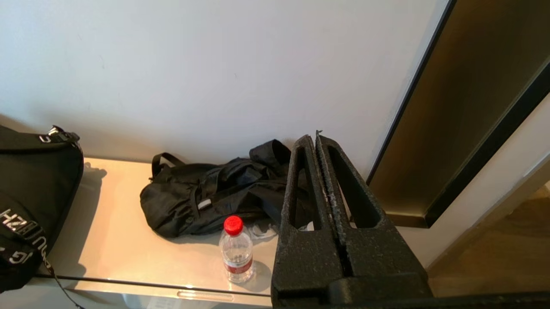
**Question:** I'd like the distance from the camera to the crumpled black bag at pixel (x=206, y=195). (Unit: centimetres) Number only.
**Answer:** 73.3

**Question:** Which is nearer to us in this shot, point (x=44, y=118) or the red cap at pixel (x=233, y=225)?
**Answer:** red cap at pixel (x=233, y=225)

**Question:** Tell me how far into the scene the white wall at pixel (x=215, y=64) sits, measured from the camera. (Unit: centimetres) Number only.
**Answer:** 64.2

